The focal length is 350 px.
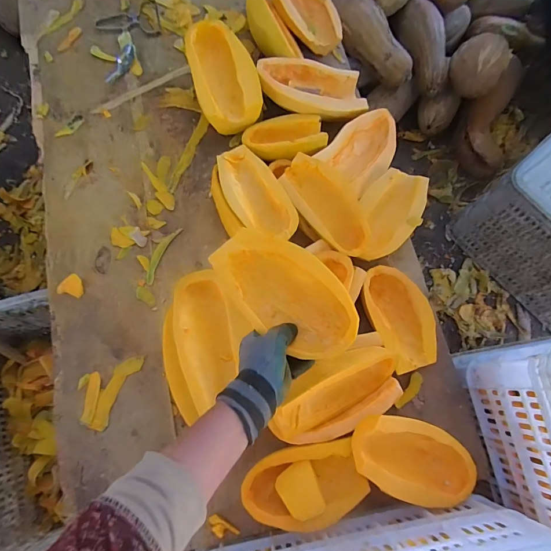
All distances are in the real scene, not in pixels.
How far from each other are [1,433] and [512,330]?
4.407 feet

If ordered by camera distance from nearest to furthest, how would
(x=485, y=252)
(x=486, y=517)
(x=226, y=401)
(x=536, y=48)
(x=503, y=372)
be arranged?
1. (x=226, y=401)
2. (x=486, y=517)
3. (x=503, y=372)
4. (x=485, y=252)
5. (x=536, y=48)

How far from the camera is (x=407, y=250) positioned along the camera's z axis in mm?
730

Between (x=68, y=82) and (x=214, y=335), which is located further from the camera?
(x=68, y=82)

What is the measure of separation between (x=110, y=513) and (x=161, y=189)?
57.7 centimetres

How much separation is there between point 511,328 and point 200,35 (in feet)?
3.590

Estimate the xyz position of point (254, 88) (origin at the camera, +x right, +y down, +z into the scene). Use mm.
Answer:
(-43, -356, 698)

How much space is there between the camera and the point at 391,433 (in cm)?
53.0

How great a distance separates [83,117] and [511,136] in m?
1.238

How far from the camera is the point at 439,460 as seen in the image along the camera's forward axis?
1.833 feet

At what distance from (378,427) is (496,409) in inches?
8.19

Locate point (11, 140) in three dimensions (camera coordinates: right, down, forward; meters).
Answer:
(-0.779, -0.394, 1.026)

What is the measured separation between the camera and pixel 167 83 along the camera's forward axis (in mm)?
758

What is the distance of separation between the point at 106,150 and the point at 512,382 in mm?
831

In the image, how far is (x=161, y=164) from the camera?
28.09 inches

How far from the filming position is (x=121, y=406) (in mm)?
574

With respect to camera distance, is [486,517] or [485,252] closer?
[486,517]

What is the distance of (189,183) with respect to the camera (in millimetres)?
710

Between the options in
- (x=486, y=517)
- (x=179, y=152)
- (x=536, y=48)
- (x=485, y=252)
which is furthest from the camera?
(x=536, y=48)

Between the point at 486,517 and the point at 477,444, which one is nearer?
the point at 486,517

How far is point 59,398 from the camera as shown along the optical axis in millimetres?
568

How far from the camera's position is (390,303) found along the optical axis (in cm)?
63.4

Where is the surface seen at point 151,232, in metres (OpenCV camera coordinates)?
(-0.240, -0.081, 0.670)
